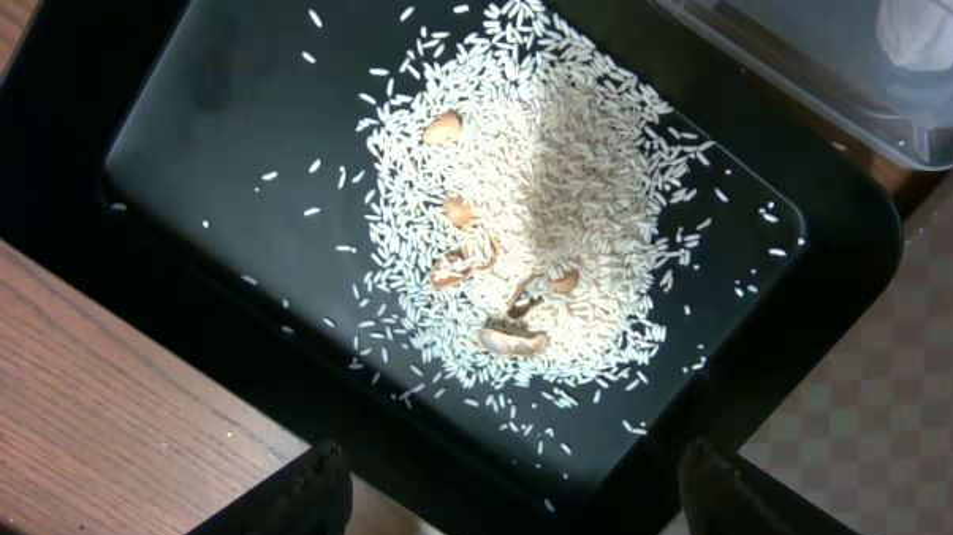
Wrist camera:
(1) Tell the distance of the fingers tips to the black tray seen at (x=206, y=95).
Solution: Approximately 19.1 centimeters
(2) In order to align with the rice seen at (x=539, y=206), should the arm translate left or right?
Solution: Right
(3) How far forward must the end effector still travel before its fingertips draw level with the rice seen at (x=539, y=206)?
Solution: Approximately 12.2 centimeters
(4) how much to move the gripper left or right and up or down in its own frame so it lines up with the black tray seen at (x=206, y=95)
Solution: Left: 11.9 centimeters; up: 5.1 centimeters
